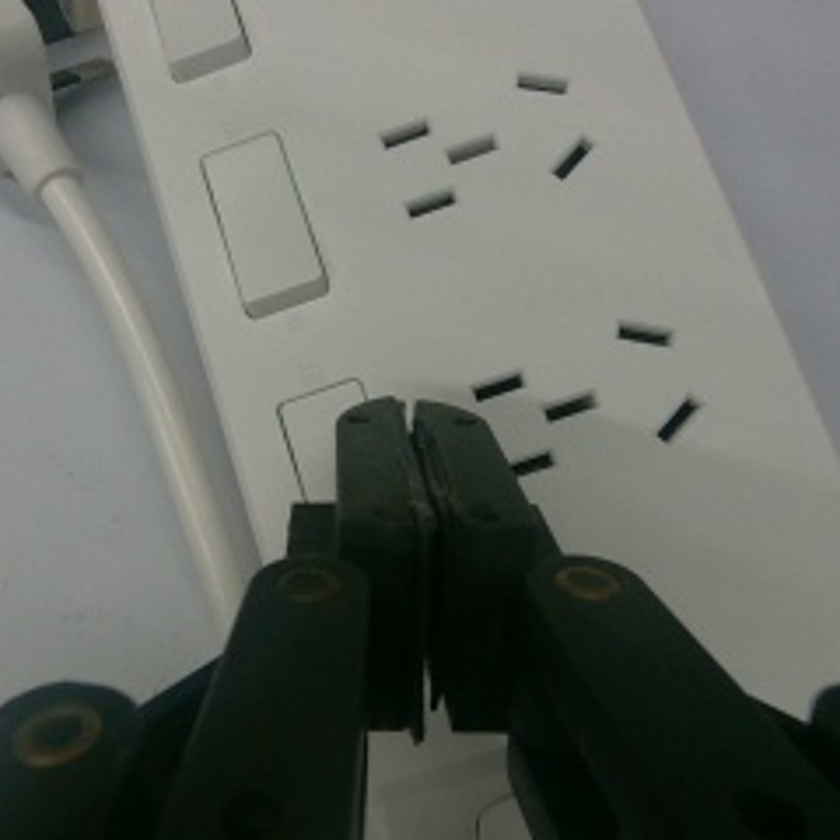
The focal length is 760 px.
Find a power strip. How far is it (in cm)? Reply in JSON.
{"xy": [456, 239], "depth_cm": 11.9}
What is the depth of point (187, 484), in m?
0.12
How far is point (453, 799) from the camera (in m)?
0.10
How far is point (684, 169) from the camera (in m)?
0.12
